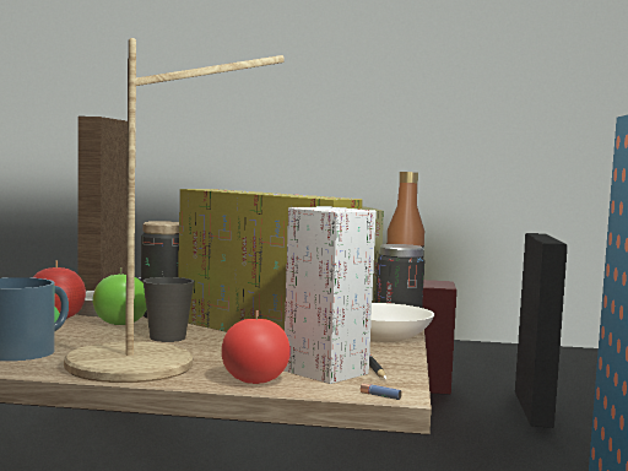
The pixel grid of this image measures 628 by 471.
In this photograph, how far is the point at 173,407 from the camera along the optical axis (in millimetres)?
859

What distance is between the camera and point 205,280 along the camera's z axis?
1173mm

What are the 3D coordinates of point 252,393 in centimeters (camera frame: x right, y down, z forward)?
(-6.5, 16.5, 85.4)

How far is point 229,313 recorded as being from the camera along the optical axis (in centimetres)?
114.5

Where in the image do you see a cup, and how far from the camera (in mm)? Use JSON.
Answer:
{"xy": [168, 307], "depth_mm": 1065}

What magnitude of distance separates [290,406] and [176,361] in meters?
0.15

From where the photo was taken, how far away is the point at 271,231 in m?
1.09

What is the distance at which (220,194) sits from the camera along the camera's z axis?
1.15 m

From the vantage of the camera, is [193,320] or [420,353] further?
[193,320]

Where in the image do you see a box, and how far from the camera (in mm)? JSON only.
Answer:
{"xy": [329, 292], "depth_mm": 894}

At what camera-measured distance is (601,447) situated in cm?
130.3

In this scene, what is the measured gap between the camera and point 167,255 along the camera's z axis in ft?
3.96

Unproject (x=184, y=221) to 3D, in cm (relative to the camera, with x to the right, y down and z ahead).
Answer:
(-18.9, -2.0, 119.5)

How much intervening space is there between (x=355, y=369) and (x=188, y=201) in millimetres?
399

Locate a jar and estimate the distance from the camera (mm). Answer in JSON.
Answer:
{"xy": [400, 275], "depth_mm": 1229}

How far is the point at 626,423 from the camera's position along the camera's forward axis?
117.1 cm

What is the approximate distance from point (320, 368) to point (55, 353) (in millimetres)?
331

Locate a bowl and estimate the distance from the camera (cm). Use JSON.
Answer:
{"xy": [398, 329], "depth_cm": 109.1}

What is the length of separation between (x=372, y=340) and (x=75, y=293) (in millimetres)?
428
